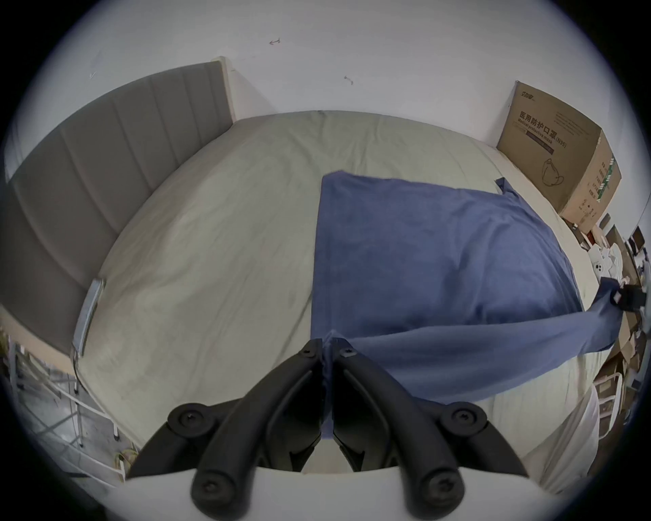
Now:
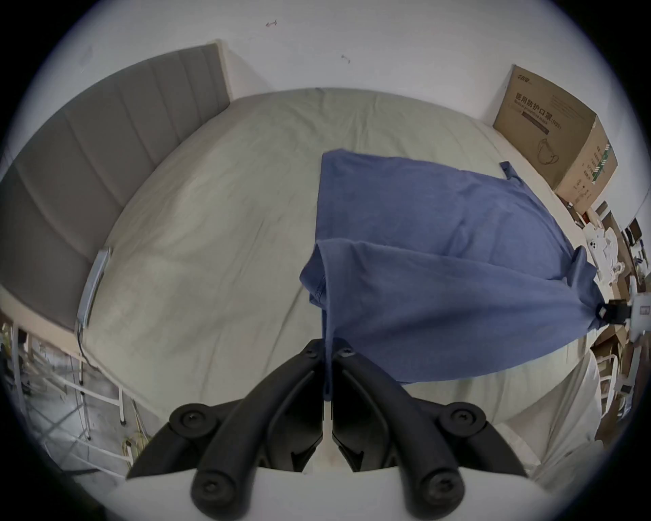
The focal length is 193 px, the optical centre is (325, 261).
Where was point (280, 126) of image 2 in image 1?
[277, 154]
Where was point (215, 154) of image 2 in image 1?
[209, 184]
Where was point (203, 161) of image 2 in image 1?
[197, 191]
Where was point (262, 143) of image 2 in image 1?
[256, 175]
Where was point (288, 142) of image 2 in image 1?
[281, 176]
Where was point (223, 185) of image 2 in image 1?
[212, 222]
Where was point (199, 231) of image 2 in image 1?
[185, 275]
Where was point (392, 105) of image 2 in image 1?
[394, 130]
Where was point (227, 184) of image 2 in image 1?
[216, 222]
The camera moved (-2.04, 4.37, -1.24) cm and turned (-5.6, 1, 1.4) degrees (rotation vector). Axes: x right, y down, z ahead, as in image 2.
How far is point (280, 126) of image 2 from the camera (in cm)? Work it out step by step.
Same point in image 1: (277, 154)
Lens distortion: too large to triangulate
Depth ≈ 40.0 cm
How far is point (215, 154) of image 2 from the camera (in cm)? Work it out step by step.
Same point in image 1: (209, 184)
Lens distortion: too large to triangulate
Depth ≈ 34.7 cm
